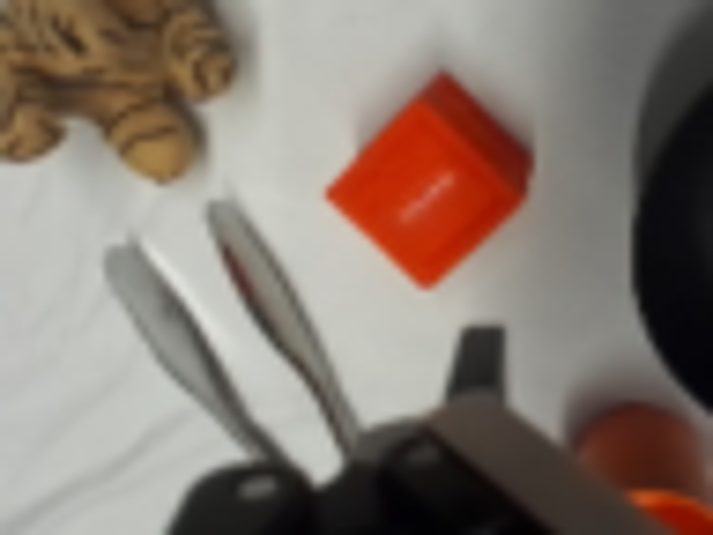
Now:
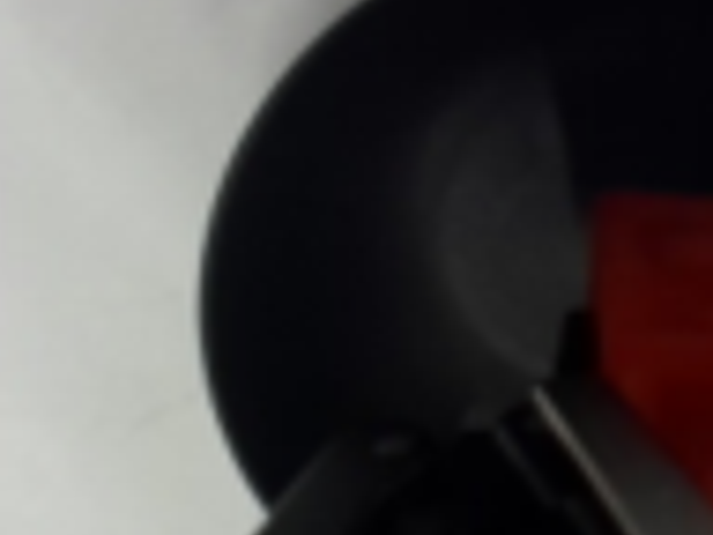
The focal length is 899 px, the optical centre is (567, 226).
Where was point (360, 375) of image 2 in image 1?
[667, 233]
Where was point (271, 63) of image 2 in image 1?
[663, 41]
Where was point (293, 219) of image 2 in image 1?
[686, 131]
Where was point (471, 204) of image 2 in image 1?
out of view
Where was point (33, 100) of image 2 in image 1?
[518, 24]
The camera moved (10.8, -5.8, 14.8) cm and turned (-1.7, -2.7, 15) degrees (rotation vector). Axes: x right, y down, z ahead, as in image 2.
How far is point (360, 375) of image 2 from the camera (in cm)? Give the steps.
Match in image 1: (667, 233)
Lens distortion: small
Corrected for the turn = (667, 233) rotated by (1.7, 2.7, -15) degrees = (705, 175)
Shift in x = 705 - 360 = 345 px
Pixels from centre = 705 - 567 = 138 px
Depth = (focal length * move right - pixels from centre * move ahead) / shift = (899 * 10.8 - 138 * 14.8) / 345 = (9709.2 - 2042.4) / 345 = 7666.8 / 345 = 22.2 cm
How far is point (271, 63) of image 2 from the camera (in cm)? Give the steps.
Match in image 1: (663, 41)
Lens distortion: small
Corrected for the turn = (663, 41) rotated by (1.7, 2.7, -15) degrees = (651, -12)
Shift in x = 651 - 271 = 380 px
Pixels from centre = 651 - 567 = 84 px
Depth = (focal length * move right - pixels from centre * move ahead) / shift = (899 * 10.8 - 84 * 14.8) / 380 = (9709.2 - 1243.2) / 380 = 8466 / 380 = 22.3 cm
